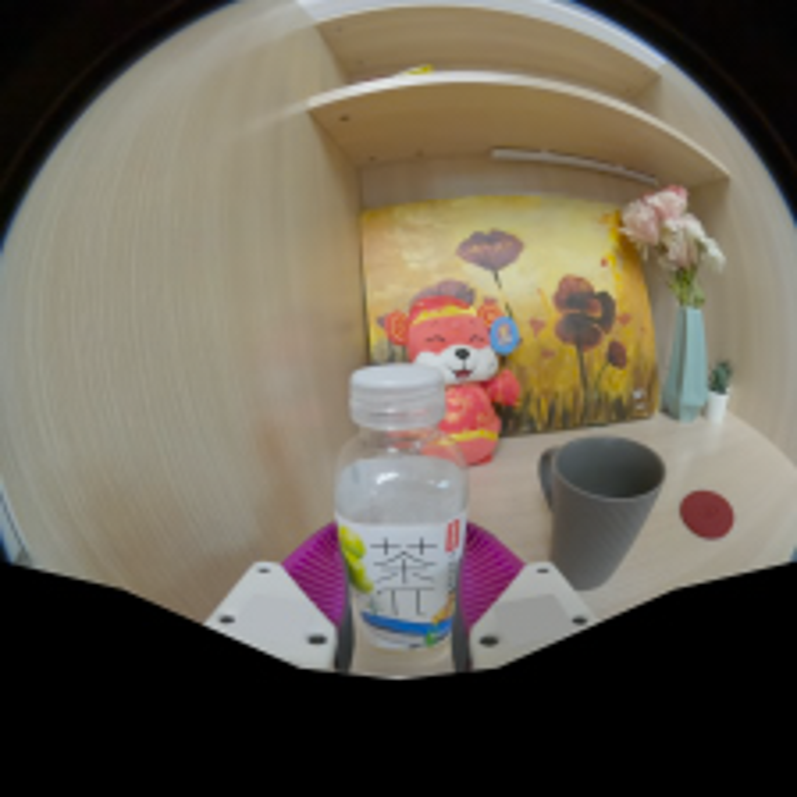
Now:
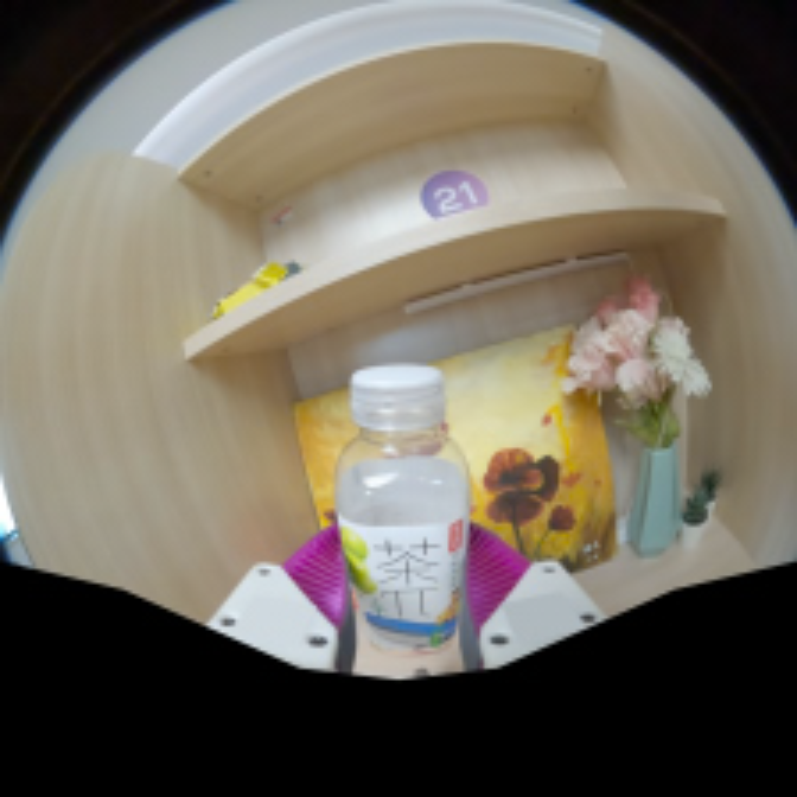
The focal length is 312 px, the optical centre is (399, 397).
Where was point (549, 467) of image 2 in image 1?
[607, 302]
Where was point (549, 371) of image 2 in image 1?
[605, 228]
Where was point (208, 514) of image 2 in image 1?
[292, 226]
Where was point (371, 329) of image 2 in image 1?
[452, 165]
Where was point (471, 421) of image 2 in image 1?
[544, 245]
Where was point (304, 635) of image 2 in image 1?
on the gripper
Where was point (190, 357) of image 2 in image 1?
[313, 108]
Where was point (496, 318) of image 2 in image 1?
[560, 185]
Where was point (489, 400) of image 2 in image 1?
[558, 233]
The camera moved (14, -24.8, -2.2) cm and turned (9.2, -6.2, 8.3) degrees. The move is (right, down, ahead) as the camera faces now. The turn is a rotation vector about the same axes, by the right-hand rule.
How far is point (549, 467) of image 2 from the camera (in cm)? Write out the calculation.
Match in image 1: (607, 302)
Lens distortion: too large to triangulate
Estimated depth: about 41.7 cm
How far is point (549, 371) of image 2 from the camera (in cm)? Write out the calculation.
Match in image 1: (605, 228)
Lens distortion: too large to triangulate
Estimated depth: about 42.5 cm
